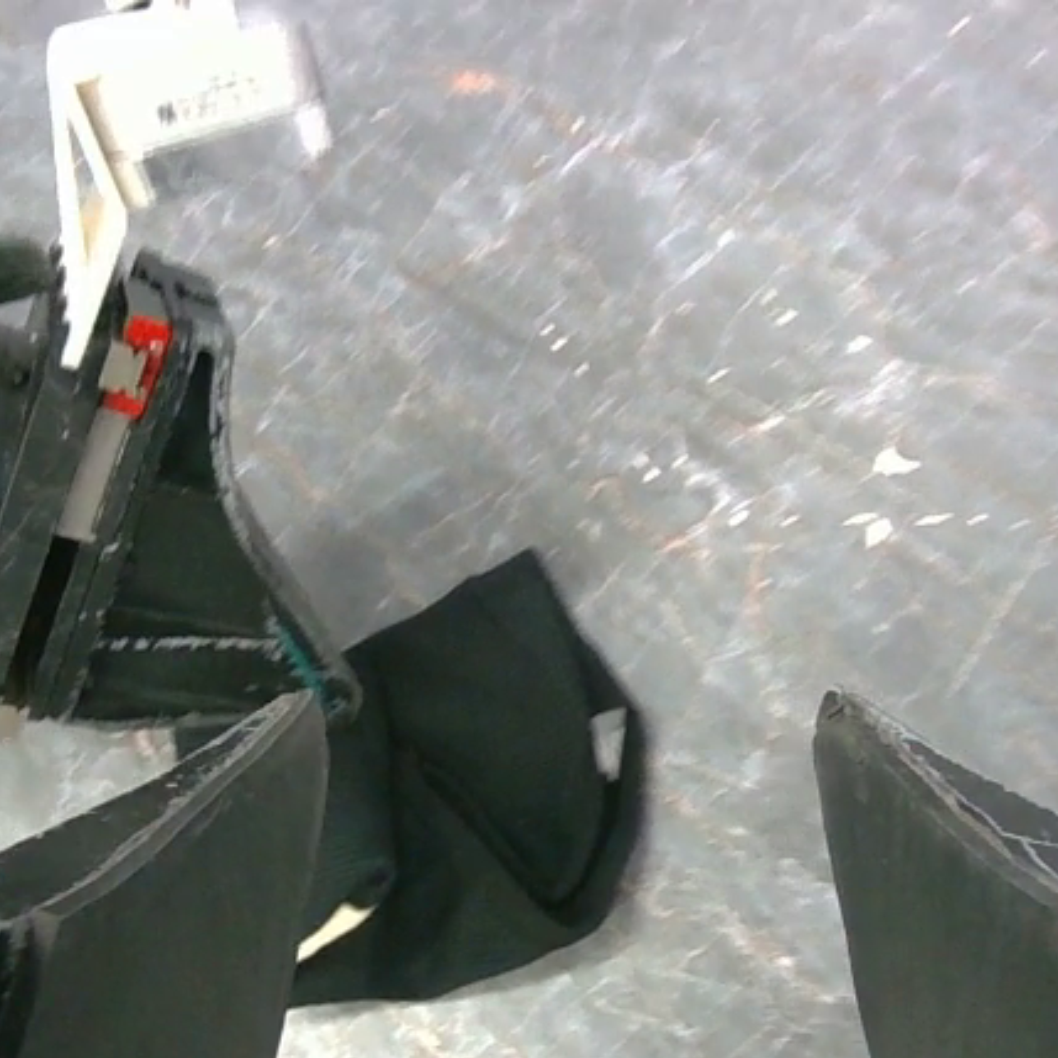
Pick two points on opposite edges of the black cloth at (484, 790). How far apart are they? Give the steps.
Physical size ≈ 11.9 cm
Endpoints: (454, 987), (521, 556)
Size in the image = √((521 - 454)² + (987 - 556)²) = 436 px
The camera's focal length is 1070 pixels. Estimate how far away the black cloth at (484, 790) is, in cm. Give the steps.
Depth = focal length × physical size / size in the image = 1070 × 11.9 / 436 = 29.2 cm
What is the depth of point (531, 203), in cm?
39.1
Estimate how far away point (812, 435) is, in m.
0.341
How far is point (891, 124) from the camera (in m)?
0.390
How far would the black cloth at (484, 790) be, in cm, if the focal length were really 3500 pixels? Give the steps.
Depth = focal length × physical size / size in the image = 3500 × 11.9 / 436 = 95.5 cm
